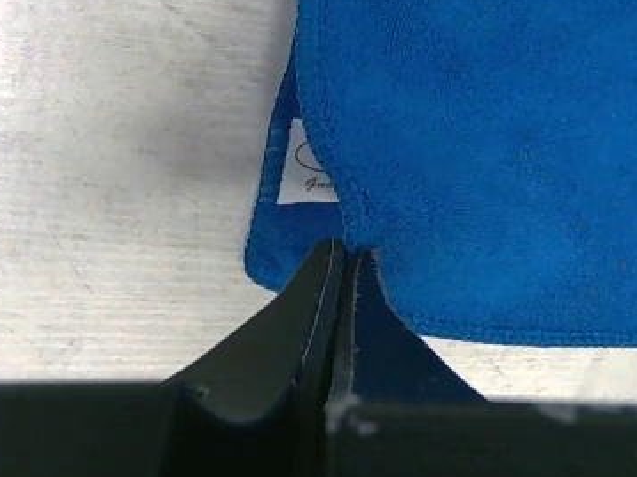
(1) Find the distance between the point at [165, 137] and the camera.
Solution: 17.7 centimetres
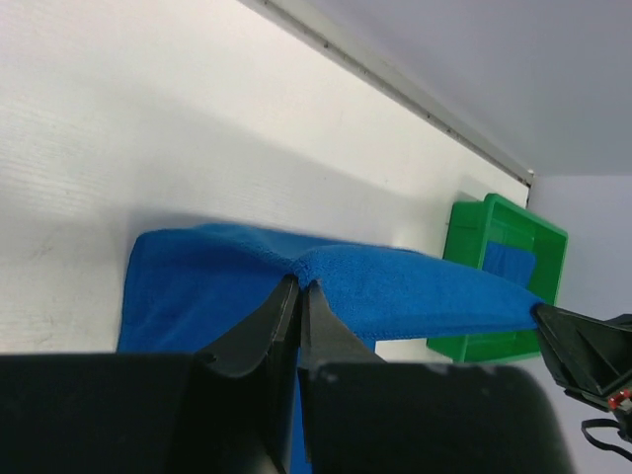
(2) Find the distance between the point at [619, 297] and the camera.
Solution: 69.9 centimetres
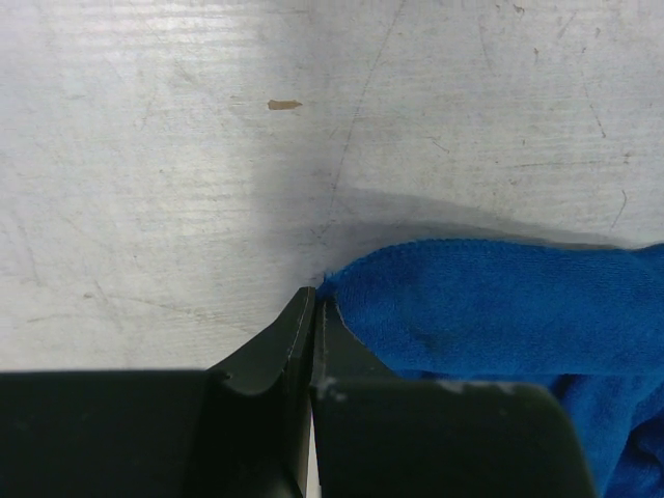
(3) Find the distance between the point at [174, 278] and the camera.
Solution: 18.5 centimetres
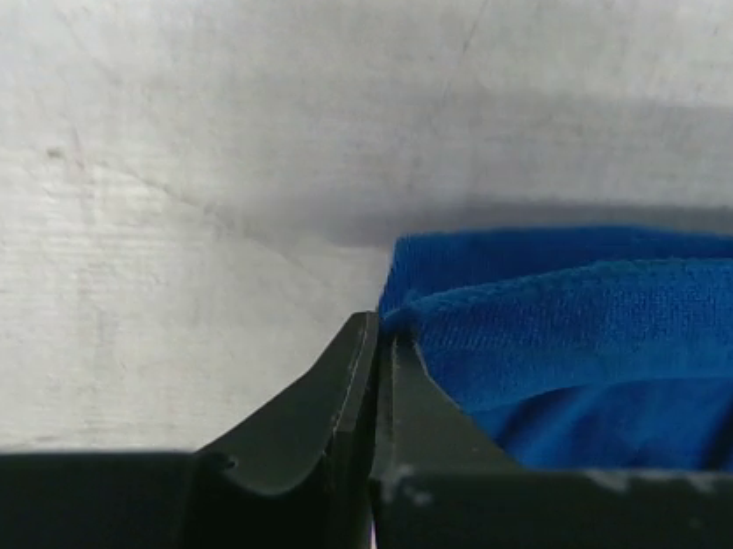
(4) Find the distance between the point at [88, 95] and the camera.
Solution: 19.6 centimetres
